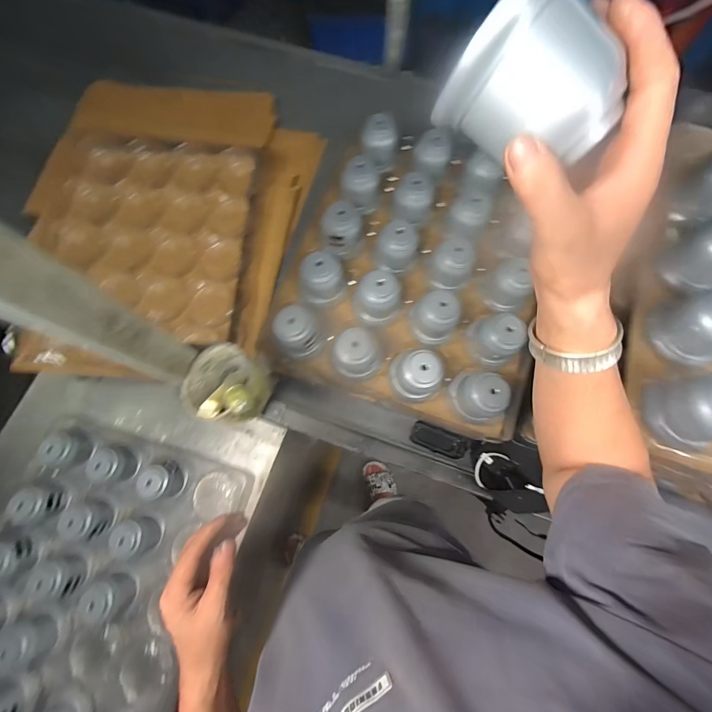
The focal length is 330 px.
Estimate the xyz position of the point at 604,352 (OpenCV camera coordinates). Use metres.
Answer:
(0.191, -0.002, 0.257)

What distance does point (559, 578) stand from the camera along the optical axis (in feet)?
0.869

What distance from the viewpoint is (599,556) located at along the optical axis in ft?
0.788

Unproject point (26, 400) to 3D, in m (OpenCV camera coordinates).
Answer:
(-0.827, 0.111, 0.840)

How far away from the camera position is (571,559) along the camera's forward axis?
0.849 feet

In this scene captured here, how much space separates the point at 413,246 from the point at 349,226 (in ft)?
0.397

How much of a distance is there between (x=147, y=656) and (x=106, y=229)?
0.908 meters

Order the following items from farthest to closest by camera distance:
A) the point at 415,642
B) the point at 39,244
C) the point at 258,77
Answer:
1. the point at 258,77
2. the point at 39,244
3. the point at 415,642

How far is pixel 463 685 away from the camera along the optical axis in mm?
201

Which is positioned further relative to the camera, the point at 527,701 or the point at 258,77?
the point at 258,77

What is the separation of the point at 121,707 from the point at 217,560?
626 millimetres

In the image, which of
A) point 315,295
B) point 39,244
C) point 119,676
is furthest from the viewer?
point 39,244

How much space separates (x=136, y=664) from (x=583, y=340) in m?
0.949

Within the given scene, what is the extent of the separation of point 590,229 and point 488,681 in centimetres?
26.8

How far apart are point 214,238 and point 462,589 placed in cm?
80.3

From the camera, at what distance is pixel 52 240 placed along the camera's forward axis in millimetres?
777

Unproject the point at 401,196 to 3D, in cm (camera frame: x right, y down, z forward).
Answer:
(8.6, -30.3, 63.6)

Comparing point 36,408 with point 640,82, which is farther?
point 36,408

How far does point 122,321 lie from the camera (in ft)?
0.892

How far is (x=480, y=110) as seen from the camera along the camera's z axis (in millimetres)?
189

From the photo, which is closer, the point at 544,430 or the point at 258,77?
the point at 544,430

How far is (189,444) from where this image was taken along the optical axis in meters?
0.801

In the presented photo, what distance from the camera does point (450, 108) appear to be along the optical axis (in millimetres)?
193
